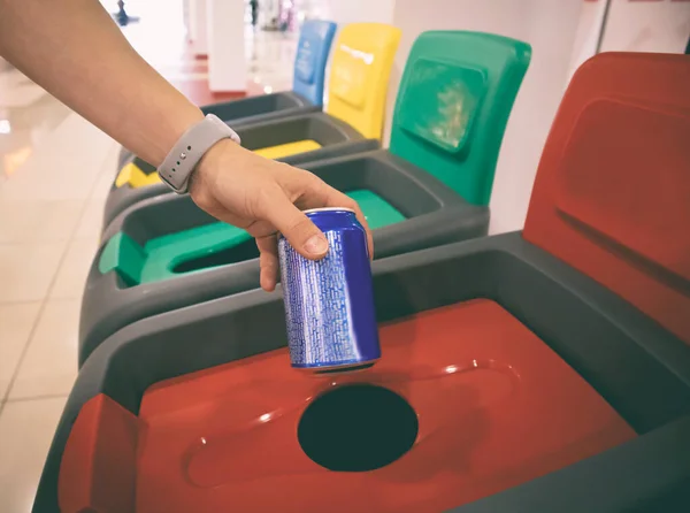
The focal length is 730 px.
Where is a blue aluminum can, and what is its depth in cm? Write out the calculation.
Position in the image: (330, 298)
Edges: (329, 208), (331, 372)
Size in the image = √((331 - 329)² + (372 - 208)²) = 164 px
Real size ≈ 11.1 cm
Depth = focal length · real size / size in the image = 730 · 11.1 / 164 = 49.4 cm
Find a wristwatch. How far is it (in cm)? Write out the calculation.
Position in the image: (192, 151)
Edges: (163, 182), (221, 120)
Size in the image = √((221 - 163)² + (182 - 120)²) = 85 px
Real size ≈ 6.4 cm
Depth = focal length · real size / size in the image = 730 · 6.4 / 85 = 55.0 cm
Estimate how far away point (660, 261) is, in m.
0.538
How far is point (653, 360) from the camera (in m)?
0.526
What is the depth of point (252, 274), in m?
0.687
